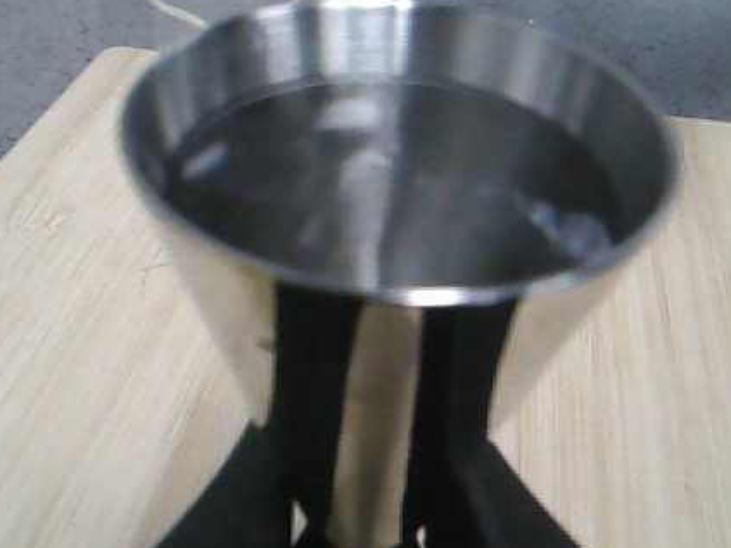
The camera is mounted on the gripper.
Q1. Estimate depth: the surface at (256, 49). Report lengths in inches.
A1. About 3.4 inches.

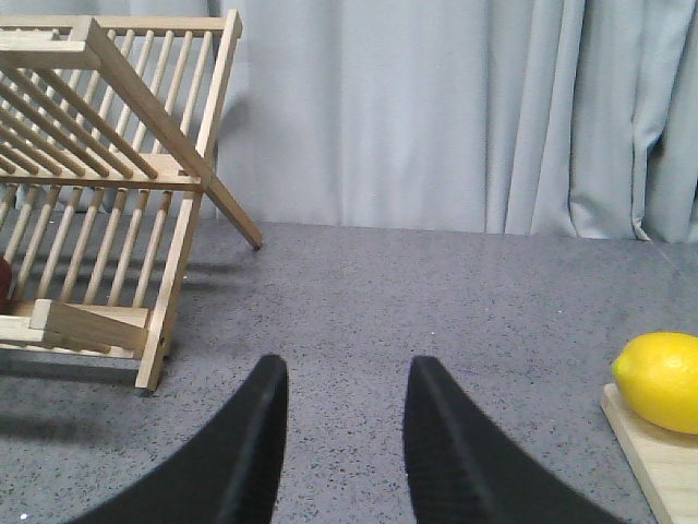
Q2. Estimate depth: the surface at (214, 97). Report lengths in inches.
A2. About 21.0 inches.

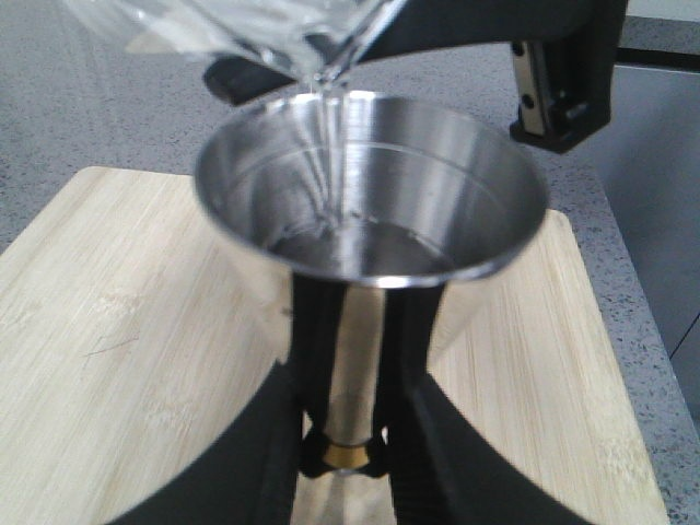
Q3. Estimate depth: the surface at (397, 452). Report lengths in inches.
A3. About 4.1 inches.

